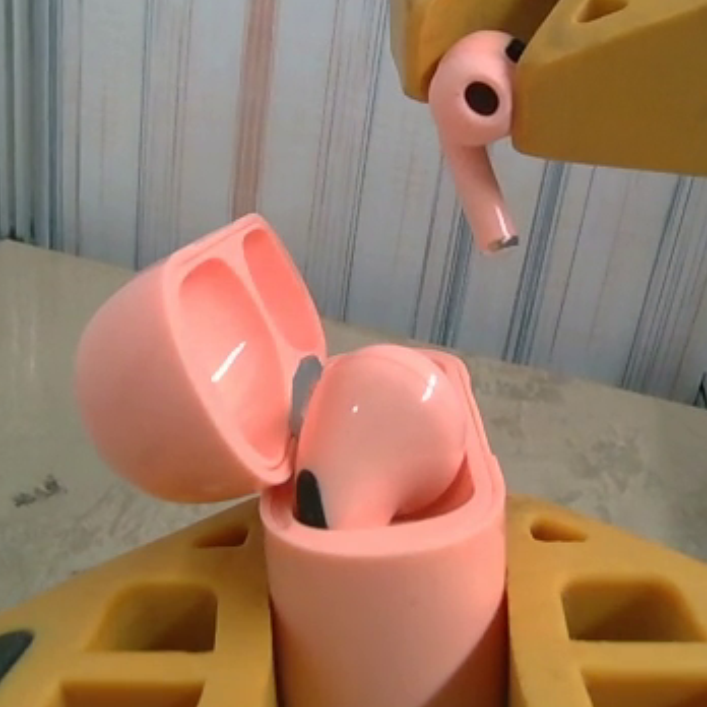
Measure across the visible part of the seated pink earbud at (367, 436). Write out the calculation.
Actual size ~ 1.4 cm
Edge pixels: (299, 436), (464, 436)
Apparent size = 464 - 299 = 165 px
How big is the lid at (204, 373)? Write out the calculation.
Actual size ~ 2.2 cm
Edge pixels: (150, 269), (265, 489)
Apparent size = sqrt((265 - 150)**2 + (489 - 269)**2) = 248 px
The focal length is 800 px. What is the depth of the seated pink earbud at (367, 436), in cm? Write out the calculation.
Distance = focal length * actual size / apparent size = 800 * 1.4 / 165 = 6.8 cm
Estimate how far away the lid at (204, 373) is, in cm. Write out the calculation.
Distance = focal length * actual size / apparent size = 800 * 2.2 / 248 = 7.1 cm
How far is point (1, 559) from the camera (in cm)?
41.9
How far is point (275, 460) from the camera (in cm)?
6.9
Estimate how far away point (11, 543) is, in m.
0.430
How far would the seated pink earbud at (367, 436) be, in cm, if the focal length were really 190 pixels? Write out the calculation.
Distance = focal length * actual size / apparent size = 190 * 1.4 / 165 = 1.6 cm
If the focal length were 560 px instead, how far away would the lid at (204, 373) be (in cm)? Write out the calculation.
Distance = focal length * actual size / apparent size = 560 * 2.2 / 248 = 5.0 cm
